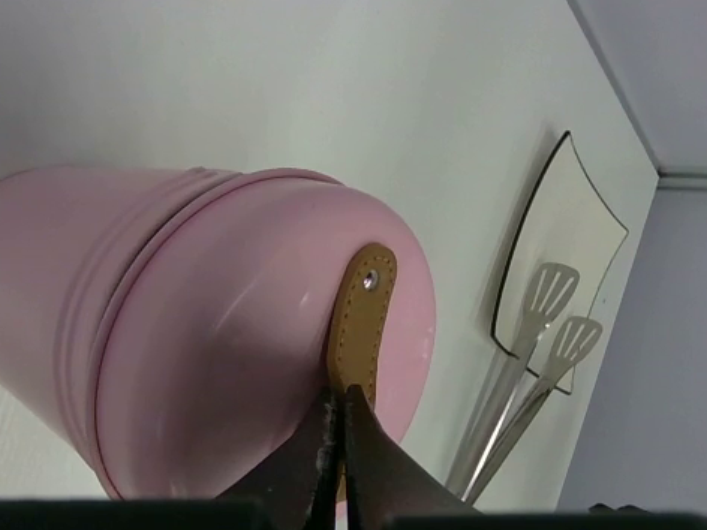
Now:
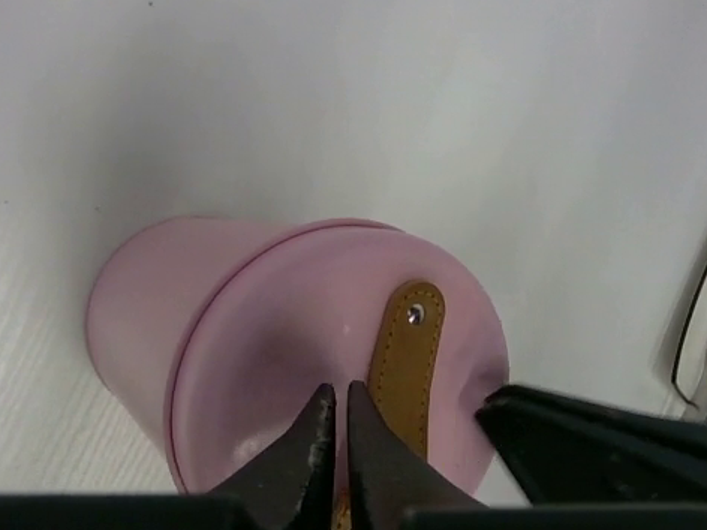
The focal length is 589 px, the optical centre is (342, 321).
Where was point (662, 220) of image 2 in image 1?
[477, 173]
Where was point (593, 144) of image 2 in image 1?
[401, 90]
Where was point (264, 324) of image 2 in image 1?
moved
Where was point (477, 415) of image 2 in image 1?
moved
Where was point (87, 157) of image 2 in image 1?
out of view
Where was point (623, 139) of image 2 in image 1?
[433, 87]
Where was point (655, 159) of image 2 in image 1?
[467, 109]
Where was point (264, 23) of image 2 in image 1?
out of view
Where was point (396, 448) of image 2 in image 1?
on the gripper
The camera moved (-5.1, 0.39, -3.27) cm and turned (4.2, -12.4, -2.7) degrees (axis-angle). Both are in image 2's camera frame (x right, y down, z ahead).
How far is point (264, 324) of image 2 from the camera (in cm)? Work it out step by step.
Match in image 1: it moved, so can't triangulate
Estimated depth ≈ 14.8 cm
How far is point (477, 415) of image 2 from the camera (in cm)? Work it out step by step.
Match in image 1: it moved, so can't triangulate
Estimated depth ≈ 17.5 cm
